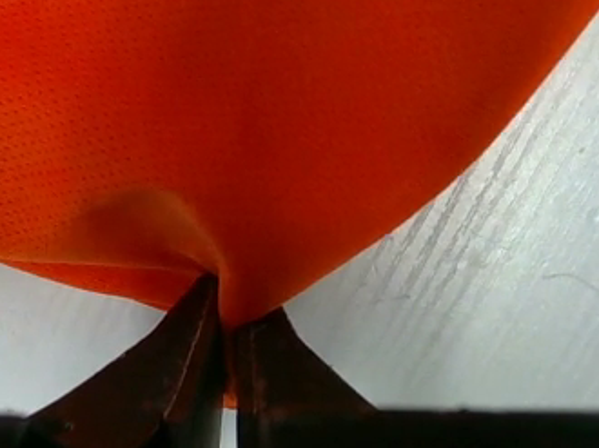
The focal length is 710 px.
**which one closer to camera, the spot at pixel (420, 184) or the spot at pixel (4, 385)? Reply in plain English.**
The spot at pixel (420, 184) is nearer.

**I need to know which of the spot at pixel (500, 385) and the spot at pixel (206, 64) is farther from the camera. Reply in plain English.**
The spot at pixel (500, 385) is more distant.

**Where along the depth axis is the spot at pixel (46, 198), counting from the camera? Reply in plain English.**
Somewhere near 4.7 inches.

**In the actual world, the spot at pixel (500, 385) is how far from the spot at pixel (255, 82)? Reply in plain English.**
Around 3.5 inches, point to point.

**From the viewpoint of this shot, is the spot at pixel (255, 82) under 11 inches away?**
yes

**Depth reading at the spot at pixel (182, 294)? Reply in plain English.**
The spot at pixel (182, 294) sits about 5.6 inches away.

